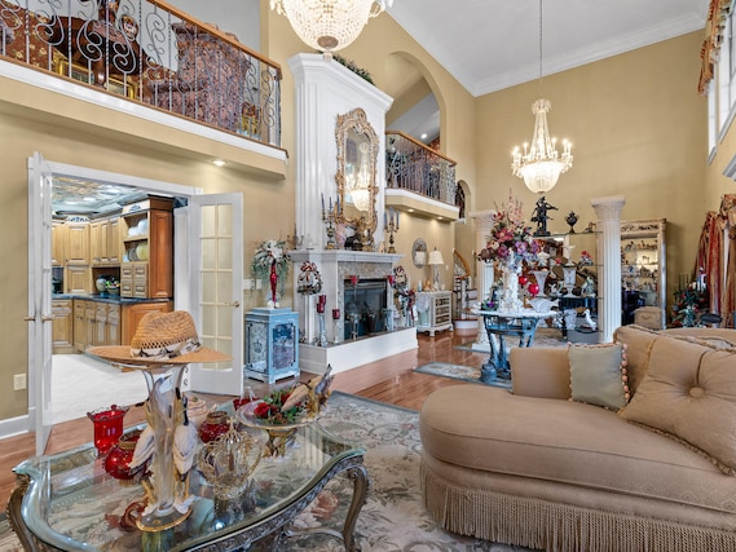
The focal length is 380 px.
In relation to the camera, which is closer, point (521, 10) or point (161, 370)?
point (161, 370)

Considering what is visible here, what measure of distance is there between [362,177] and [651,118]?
6.41 metres

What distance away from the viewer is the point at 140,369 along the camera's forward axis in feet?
4.12

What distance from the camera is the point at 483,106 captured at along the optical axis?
33.0 ft

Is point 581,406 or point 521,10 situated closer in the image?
point 581,406

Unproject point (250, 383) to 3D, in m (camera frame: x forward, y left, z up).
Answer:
(4.62, 1.42, -1.29)

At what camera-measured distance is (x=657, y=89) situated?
787 cm

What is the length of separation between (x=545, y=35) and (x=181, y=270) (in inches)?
340

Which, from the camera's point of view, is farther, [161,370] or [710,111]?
[710,111]

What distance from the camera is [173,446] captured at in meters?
1.34

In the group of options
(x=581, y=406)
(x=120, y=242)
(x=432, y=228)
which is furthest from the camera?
(x=432, y=228)

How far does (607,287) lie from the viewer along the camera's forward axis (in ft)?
20.1

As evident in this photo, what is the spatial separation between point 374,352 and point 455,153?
5.80 metres

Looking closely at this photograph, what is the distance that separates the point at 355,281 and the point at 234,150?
7.83ft

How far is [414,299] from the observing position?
7589 millimetres

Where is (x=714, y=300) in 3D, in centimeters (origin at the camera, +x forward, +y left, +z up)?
(508, -460, -33)

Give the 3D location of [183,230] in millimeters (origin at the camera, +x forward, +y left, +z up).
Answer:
(5484, 2648, 648)

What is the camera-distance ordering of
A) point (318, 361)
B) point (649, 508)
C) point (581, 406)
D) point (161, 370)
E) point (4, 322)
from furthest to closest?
point (318, 361)
point (4, 322)
point (581, 406)
point (649, 508)
point (161, 370)

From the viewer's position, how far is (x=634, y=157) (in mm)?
8093

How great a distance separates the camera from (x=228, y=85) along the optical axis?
471 cm

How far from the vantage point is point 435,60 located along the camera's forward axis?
854cm

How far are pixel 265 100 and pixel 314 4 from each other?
2637 mm

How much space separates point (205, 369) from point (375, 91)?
4.89 metres
